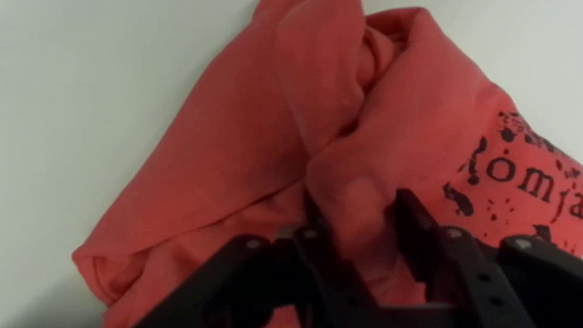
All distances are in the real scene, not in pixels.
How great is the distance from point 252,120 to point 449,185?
88 mm

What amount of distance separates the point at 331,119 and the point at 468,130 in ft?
0.184

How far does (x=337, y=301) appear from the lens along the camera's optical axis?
89 mm

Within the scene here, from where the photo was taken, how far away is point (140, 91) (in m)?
0.205

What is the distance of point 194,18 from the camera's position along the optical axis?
0.200 meters

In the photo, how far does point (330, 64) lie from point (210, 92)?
63 mm

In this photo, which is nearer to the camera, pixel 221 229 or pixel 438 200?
pixel 438 200

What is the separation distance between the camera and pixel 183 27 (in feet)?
0.657

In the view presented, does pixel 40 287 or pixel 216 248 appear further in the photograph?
pixel 40 287

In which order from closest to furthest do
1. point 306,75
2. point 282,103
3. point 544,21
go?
1. point 306,75
2. point 282,103
3. point 544,21

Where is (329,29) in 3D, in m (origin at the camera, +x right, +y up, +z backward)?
(0.014, 0.050, -0.146)

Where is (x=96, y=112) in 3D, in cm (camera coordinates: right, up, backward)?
(-10.3, 2.7, -20.7)

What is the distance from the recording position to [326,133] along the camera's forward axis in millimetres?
151

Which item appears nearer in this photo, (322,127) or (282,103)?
(322,127)

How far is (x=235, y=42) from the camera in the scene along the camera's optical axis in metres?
0.184

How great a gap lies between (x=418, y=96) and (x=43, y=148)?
0.192m

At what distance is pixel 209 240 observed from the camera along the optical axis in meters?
0.182

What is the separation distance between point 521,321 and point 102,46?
8.27 inches

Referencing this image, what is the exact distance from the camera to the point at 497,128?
0.165 metres

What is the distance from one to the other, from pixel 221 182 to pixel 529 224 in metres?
0.130

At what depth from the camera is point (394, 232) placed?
15.6 centimetres

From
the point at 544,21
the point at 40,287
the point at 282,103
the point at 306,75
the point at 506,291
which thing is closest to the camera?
the point at 506,291

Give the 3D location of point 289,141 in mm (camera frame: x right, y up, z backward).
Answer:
(-1, 10, -175)
